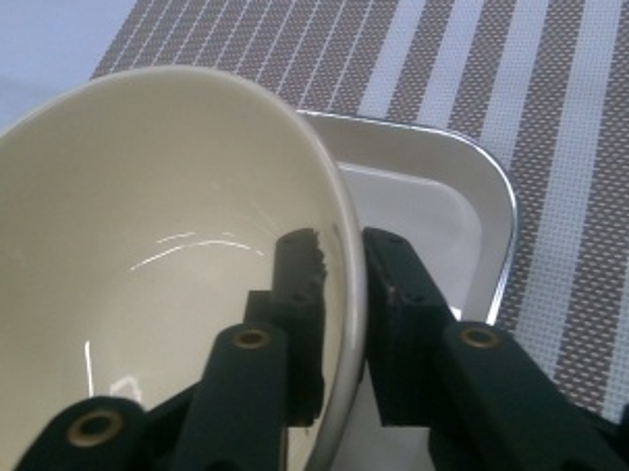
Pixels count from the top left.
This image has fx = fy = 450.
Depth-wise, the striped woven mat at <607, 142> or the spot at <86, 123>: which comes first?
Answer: spot at <86, 123>
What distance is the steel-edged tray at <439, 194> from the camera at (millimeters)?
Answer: 147
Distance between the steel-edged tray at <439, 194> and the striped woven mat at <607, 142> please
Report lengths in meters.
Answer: 0.05
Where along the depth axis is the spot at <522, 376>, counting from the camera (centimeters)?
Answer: 6
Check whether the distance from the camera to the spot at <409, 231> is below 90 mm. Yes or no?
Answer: No.
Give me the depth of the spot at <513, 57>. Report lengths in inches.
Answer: 6
